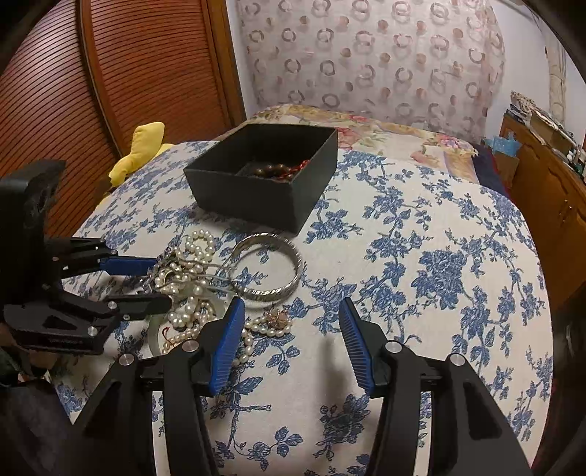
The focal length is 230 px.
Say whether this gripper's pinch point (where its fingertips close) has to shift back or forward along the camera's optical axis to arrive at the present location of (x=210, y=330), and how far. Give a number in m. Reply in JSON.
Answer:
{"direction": "back", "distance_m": 0.043}

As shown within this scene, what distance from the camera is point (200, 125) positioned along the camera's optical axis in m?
1.010

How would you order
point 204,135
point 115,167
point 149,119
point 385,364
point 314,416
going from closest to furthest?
point 385,364, point 314,416, point 115,167, point 149,119, point 204,135

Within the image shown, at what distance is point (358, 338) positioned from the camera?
8.4 cm

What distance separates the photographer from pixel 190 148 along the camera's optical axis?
15.58 inches

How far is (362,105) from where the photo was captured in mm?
1629

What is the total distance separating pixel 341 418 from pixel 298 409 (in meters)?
0.028

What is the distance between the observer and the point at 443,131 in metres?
1.455

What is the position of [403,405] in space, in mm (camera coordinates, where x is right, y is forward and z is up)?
(32, 47, -45)

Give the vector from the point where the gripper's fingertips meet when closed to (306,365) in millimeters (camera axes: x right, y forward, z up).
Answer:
(8, 3, -41)

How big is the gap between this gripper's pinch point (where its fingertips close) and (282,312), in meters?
0.025

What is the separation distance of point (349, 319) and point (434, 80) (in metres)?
2.066

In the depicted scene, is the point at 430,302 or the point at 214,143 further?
the point at 214,143

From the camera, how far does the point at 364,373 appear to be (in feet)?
0.223

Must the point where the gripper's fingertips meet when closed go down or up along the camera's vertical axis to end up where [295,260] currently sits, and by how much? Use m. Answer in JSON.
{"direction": "up", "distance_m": 0.025}

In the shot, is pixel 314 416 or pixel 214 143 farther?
pixel 214 143

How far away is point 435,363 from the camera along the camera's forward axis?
0.066m

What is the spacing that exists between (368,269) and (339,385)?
9.3cm

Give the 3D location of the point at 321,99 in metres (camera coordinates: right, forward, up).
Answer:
(0.271, 1.723, 1.343)

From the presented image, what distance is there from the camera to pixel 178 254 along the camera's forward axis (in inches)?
7.82

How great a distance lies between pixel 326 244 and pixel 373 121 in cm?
122.8

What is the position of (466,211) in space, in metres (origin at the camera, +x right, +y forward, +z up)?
(0.207, 0.206, 0.043)

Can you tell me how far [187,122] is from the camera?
0.924 metres

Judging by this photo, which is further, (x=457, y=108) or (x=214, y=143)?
(x=457, y=108)

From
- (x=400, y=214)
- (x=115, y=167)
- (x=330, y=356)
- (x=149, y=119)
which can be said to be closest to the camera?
(x=330, y=356)

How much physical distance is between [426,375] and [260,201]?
6.87 inches

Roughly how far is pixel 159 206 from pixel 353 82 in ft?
6.390
